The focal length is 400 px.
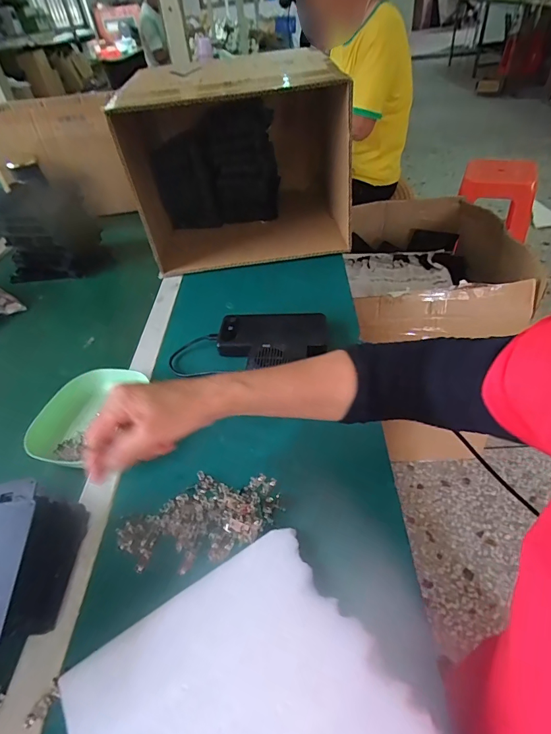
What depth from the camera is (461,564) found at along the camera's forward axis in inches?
40.58

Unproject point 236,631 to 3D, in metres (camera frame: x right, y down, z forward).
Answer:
(-0.031, 0.215, 0.326)

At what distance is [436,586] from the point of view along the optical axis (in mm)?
1002

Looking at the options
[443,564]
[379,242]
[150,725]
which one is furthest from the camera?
[379,242]

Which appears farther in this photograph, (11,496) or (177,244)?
(177,244)

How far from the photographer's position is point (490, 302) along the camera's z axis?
857 millimetres

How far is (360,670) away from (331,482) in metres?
0.161

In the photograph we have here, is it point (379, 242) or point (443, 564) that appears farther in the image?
point (379, 242)

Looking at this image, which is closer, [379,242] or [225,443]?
[225,443]

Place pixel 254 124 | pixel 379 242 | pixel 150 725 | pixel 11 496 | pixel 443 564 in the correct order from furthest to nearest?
1. pixel 379 242
2. pixel 443 564
3. pixel 254 124
4. pixel 11 496
5. pixel 150 725

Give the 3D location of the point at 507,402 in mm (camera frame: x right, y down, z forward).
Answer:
(155, 24, 268)

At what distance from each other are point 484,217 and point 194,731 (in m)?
1.309

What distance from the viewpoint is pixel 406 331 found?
905 millimetres

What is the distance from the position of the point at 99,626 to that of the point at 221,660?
0.385 feet

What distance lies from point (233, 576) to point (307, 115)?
81.2 cm

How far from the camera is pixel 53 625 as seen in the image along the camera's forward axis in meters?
0.349

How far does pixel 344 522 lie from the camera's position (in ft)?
1.288

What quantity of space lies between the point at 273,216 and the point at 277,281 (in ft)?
0.767

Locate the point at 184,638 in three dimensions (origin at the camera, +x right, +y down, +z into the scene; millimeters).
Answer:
(-73, 219, 324)

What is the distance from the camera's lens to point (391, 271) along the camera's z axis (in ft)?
4.024

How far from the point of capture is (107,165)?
0.897m

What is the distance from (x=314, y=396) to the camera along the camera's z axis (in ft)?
1.193

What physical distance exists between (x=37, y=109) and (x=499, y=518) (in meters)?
1.475
